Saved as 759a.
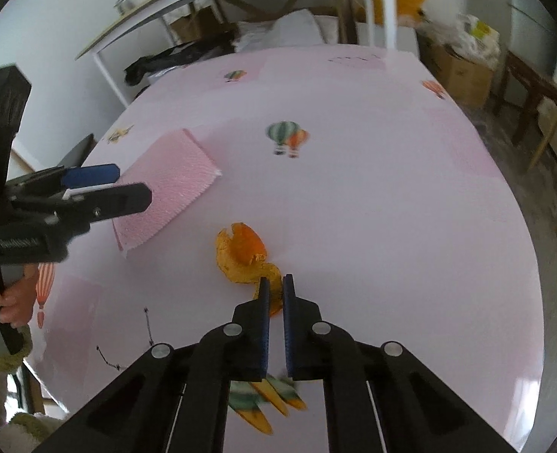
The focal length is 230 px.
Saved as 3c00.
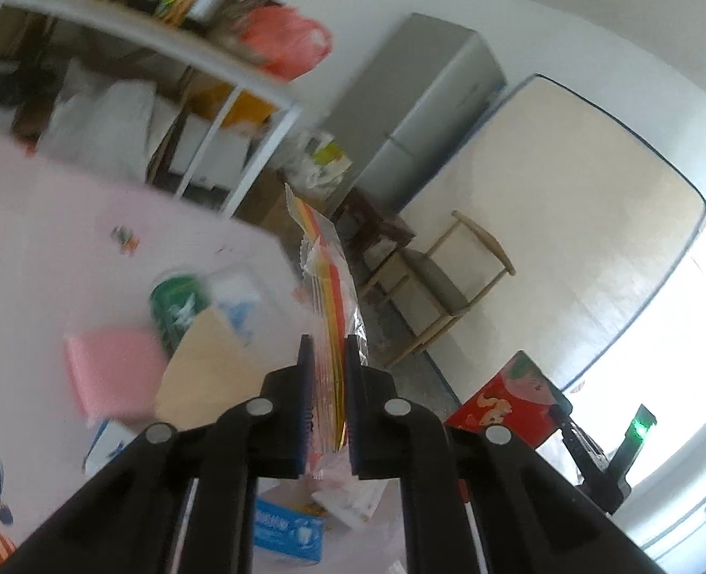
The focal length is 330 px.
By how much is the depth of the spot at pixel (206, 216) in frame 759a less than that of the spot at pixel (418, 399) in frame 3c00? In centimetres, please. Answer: 126.9 cm
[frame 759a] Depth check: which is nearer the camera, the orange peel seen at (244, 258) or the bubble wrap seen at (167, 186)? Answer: The orange peel
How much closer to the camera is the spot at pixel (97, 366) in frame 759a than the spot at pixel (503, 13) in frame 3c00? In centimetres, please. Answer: 166.3 cm
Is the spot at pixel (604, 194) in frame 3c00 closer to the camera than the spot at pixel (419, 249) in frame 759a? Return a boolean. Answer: False
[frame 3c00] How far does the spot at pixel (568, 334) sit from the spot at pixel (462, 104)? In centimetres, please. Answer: 146.6 cm
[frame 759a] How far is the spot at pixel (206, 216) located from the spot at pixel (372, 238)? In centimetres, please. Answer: 11.1 cm
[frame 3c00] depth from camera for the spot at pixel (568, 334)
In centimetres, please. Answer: 136.1 cm
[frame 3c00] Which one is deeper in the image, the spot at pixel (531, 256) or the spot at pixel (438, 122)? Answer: The spot at pixel (438, 122)
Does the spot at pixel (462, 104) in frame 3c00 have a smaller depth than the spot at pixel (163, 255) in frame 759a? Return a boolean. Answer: False
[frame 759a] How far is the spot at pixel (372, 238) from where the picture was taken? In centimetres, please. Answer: 12.6 cm
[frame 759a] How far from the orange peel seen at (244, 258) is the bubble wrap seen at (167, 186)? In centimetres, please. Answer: 10.5 cm
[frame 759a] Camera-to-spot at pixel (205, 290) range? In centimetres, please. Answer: 13.0 cm
